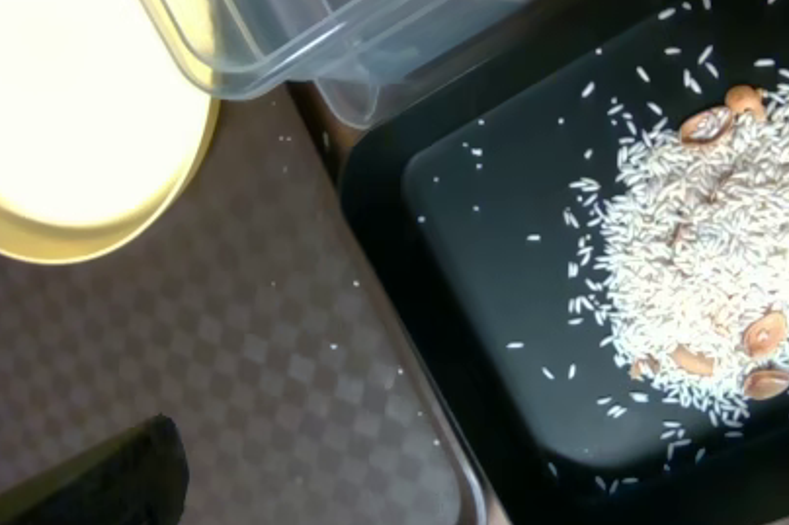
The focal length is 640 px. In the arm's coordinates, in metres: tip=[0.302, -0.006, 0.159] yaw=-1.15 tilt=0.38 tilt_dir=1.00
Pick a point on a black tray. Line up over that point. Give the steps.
Black tray: pixel (475, 285)
Where the gripper would land: (578, 286)
Gap right in the image ≈ -0.042 m
Gap up in the image ≈ -0.002 m
Image right, in the arm's axes = (cos(yaw), sin(yaw)) = (cos(-1.15), sin(-1.15)) = (0.408, -0.913)
Image up, in the arm's axes = (-sin(yaw), cos(yaw)) = (0.913, 0.408)
Move = gap right × image right + gap up × image up = -0.042 × (0.408, -0.913) + (-0.002) × (0.913, 0.408) = (-0.019, 0.038) m
Goal = tip + move = (0.302, -0.006) + (-0.019, 0.038) = (0.283, 0.032) m
Distance to move = √((-0.019)² + 0.038²) = 0.042 m
Lined up to begin with (within 0.02 m)? 0.042 ≥ 0.02, so no
